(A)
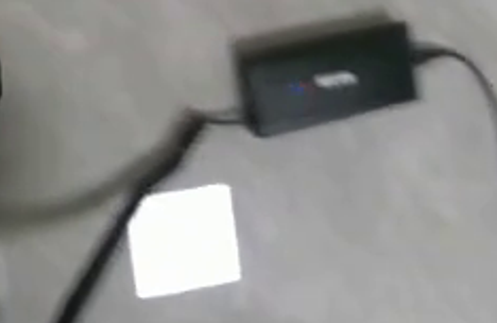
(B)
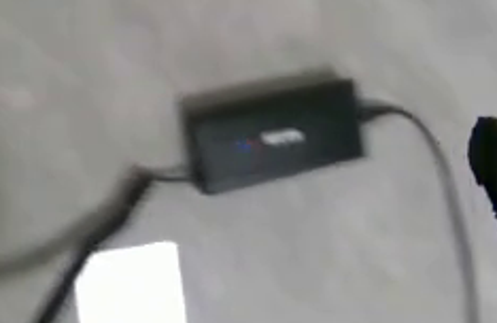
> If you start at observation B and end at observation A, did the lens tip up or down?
Down
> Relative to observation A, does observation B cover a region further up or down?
Up
